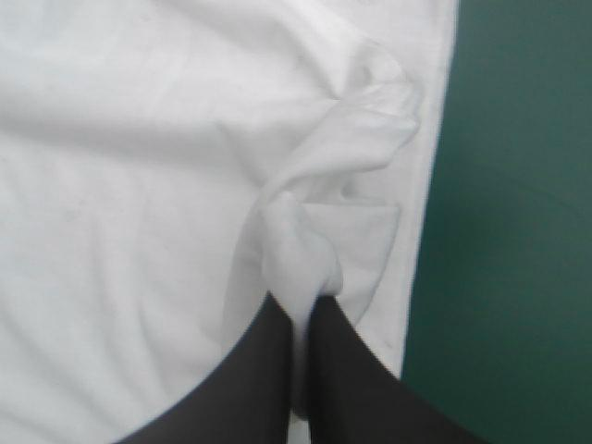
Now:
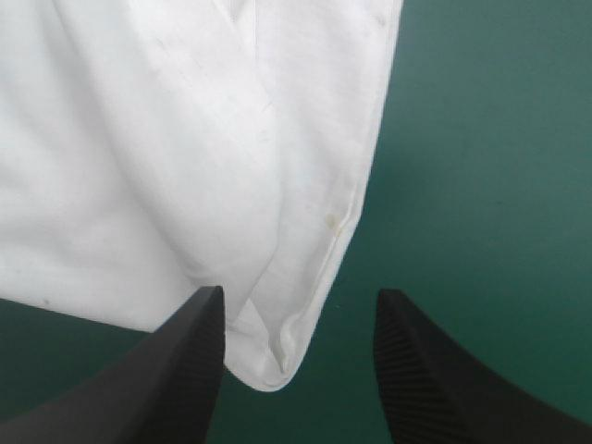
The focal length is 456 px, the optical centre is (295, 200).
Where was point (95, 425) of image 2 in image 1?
on the gripper
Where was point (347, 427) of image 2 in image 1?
out of view
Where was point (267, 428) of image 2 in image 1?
out of view
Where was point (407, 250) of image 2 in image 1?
out of view
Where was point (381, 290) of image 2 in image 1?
on the gripper
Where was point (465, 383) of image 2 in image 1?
on the gripper
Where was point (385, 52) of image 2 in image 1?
[397, 360]
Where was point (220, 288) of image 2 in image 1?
on the gripper
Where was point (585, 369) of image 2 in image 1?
out of view
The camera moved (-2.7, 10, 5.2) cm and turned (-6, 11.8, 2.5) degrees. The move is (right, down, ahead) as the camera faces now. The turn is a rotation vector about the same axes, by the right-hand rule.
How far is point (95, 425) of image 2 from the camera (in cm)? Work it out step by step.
Same point in image 1: it moves with the camera, so can't triangulate
Estimated depth ≈ 6.2 cm
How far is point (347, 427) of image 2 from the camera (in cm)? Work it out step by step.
Same point in image 1: out of view, so can't triangulate
Estimated depth ≈ 20.4 cm
